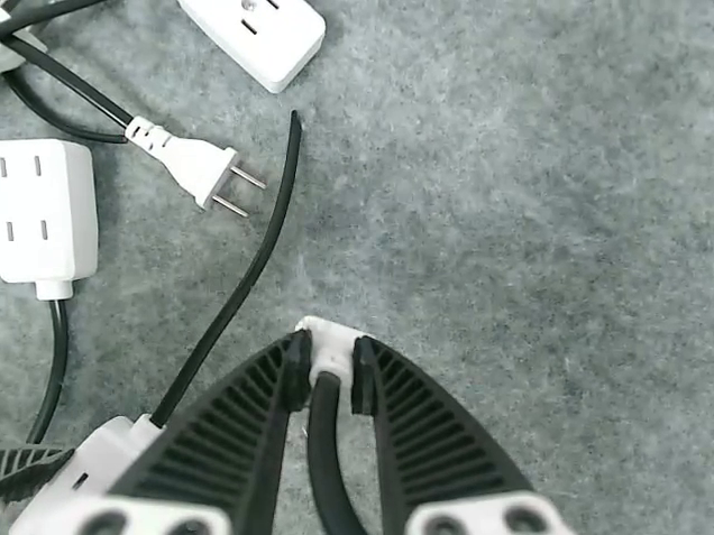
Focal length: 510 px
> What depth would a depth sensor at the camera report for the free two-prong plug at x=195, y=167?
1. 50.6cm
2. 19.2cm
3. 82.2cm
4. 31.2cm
2
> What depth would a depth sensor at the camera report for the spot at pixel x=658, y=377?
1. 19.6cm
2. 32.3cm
1
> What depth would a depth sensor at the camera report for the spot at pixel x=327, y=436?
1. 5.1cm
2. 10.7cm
2
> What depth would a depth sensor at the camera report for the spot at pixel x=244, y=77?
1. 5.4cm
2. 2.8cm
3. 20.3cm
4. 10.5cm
3
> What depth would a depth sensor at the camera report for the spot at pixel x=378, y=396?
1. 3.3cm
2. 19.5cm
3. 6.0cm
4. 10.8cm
4
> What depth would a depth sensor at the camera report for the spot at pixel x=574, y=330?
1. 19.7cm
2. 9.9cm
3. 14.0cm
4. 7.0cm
1
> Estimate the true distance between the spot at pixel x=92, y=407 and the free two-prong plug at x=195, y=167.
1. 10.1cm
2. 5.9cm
1
